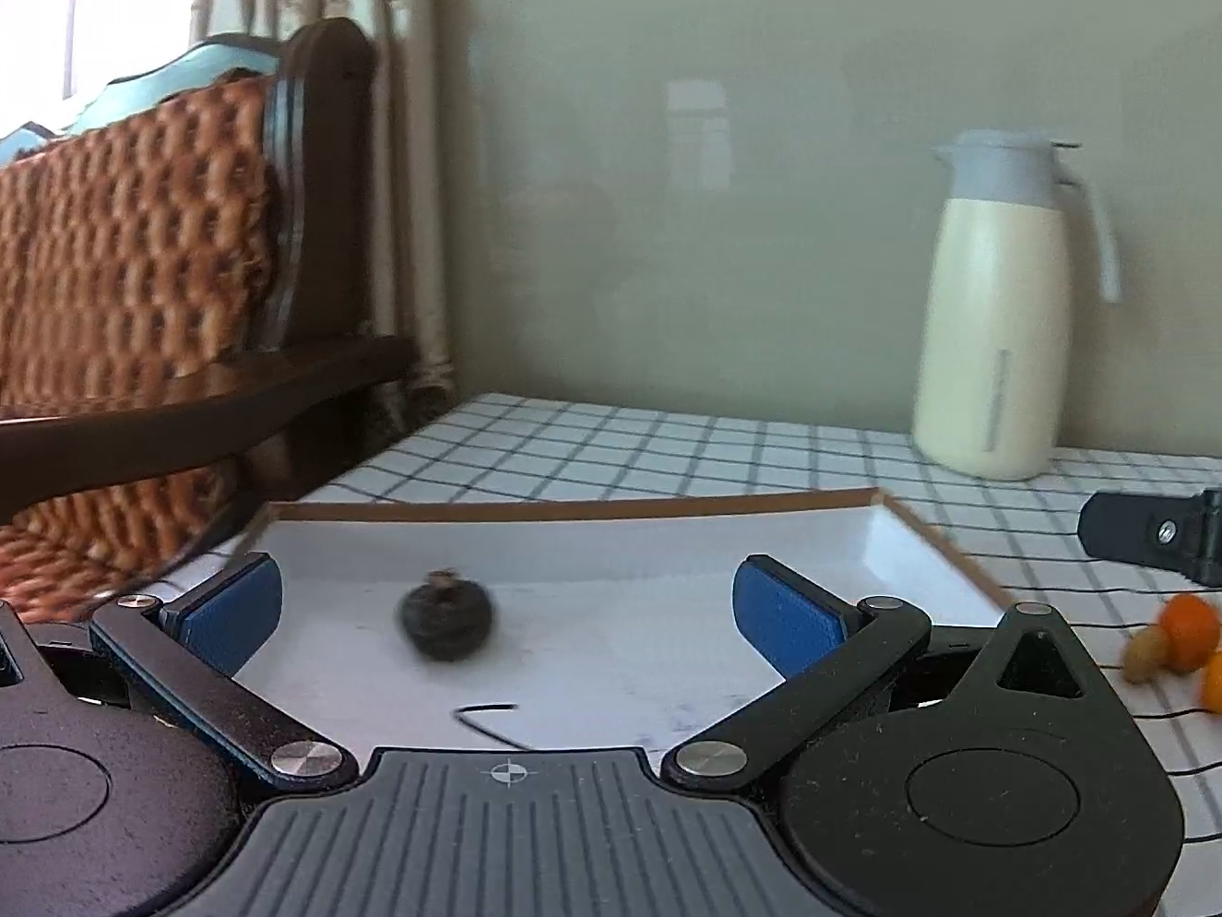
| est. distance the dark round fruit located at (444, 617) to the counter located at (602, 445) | 307 mm |
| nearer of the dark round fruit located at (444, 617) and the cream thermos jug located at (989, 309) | The dark round fruit |
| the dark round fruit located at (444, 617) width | 41 mm |
